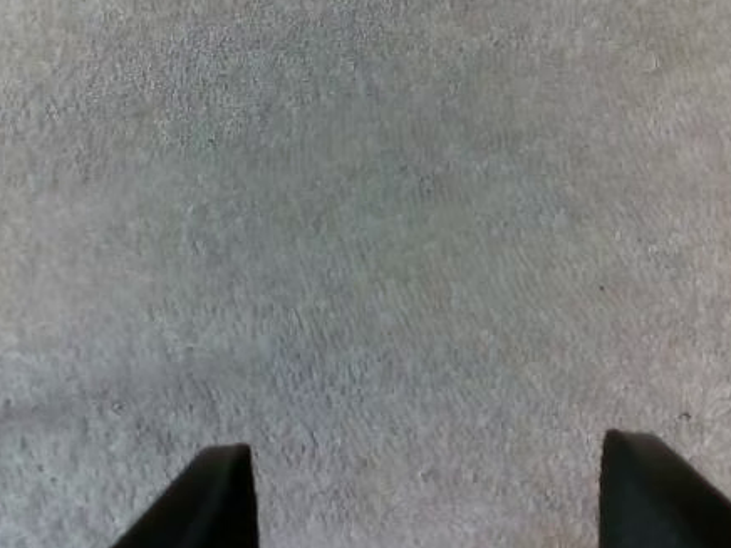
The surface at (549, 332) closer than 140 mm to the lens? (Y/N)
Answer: N
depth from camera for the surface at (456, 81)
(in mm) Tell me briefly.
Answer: 326 mm from the camera.
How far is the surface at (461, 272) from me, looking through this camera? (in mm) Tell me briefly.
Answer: 299 mm from the camera.
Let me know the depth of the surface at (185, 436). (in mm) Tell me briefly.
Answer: 297 mm, roughly.
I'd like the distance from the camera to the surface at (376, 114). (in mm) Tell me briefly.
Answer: Looks like 325 mm.
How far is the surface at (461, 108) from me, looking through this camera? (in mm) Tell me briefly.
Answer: 320 mm from the camera.
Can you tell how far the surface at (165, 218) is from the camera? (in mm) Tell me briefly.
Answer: Around 322 mm.
